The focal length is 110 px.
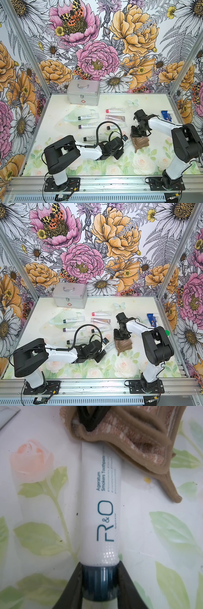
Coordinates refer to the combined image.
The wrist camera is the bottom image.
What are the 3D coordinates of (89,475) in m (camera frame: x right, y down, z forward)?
(-0.011, -0.028, 0.104)

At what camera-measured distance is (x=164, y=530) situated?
0.111 m

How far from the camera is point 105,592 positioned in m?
0.079

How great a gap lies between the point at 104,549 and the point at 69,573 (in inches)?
1.52

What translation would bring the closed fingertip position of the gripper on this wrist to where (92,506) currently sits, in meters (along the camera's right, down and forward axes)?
(-0.008, -0.050, 0.000)

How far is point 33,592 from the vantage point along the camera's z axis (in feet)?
0.310

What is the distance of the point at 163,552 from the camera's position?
107mm

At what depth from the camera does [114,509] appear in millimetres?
99

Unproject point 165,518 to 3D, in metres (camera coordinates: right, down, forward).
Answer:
(0.064, 0.010, 0.114)

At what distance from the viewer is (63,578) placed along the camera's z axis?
9.8 centimetres

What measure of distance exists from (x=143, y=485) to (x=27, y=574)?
132 millimetres

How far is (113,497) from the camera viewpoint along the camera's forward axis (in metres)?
0.100

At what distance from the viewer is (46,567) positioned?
99 millimetres

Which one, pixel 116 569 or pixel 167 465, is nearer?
pixel 116 569

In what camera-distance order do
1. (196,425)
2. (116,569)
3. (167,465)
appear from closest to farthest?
1. (116,569)
2. (167,465)
3. (196,425)

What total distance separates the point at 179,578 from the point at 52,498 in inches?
5.38

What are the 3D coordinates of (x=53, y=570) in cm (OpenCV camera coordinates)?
(-4.2, 5.0, 9.9)

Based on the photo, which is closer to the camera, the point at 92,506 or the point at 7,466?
the point at 92,506

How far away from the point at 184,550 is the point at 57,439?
0.169 meters

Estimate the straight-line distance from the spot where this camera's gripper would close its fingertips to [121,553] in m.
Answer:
0.021

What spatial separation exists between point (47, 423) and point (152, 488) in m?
0.136

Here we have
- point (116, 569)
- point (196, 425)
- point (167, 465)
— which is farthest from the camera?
point (196, 425)

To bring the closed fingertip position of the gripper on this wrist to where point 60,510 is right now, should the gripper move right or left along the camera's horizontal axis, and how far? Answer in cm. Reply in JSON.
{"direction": "left", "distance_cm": 4.0}

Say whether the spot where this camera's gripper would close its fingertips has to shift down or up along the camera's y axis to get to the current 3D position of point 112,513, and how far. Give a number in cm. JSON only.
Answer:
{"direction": "up", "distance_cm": 4.4}

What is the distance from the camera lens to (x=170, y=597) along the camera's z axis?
9.9 cm

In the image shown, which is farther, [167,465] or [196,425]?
[196,425]

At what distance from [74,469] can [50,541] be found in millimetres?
70
